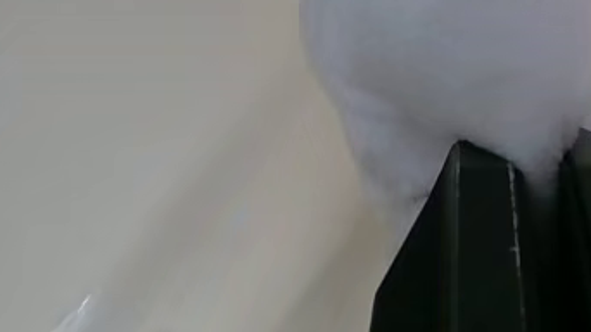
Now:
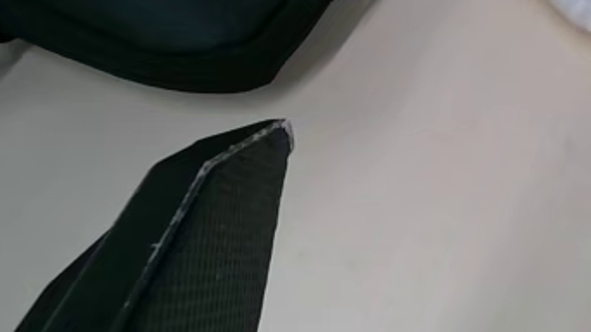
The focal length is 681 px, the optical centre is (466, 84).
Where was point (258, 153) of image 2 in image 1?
on the gripper
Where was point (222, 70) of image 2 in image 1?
out of view
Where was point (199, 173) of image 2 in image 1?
on the gripper
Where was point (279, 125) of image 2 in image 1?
on the gripper
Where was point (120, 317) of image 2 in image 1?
on the gripper
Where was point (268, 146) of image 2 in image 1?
on the gripper
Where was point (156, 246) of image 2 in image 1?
on the gripper
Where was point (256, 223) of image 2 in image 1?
on the gripper
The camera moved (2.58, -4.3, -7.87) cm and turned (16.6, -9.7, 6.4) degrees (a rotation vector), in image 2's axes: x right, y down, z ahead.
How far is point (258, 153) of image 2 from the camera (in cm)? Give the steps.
Match in image 1: it moves with the camera, so can't triangulate
Estimated depth ≈ 8.9 cm
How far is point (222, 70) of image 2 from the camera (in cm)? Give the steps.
Match in image 1: out of view, so can't triangulate
Estimated depth ≈ 20.8 cm
